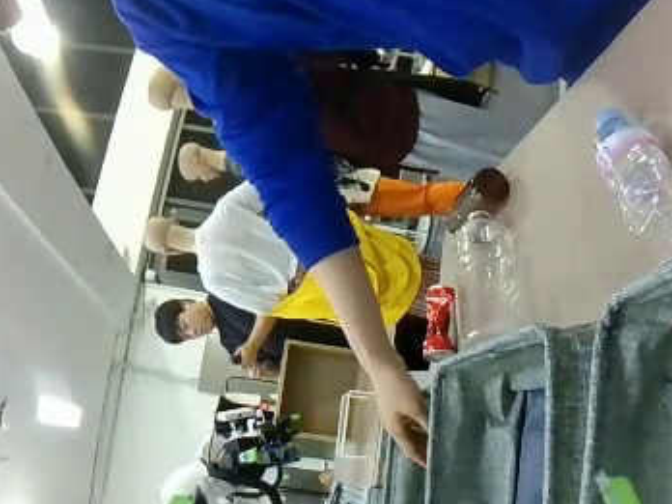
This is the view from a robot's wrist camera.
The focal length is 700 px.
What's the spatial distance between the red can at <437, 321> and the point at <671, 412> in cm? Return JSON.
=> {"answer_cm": 69.2}
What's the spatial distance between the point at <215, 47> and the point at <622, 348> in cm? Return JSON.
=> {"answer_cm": 53.4}
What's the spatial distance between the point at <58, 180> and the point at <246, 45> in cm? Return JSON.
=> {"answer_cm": 366.2}
